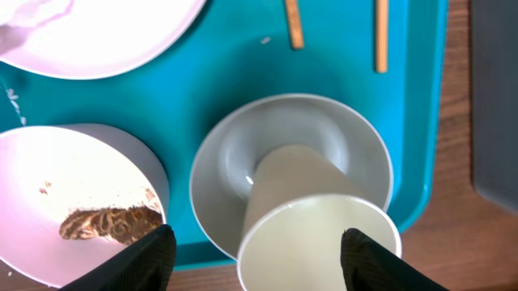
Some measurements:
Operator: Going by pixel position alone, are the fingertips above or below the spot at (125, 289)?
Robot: above
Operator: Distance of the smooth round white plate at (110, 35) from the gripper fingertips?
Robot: about 154 millimetres
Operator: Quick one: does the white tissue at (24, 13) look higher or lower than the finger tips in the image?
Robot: higher
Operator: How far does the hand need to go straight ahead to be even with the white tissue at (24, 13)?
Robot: about 106 millimetres
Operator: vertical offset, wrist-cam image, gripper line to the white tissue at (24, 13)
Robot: up by 75 millimetres
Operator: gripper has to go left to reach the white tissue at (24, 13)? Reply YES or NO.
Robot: YES
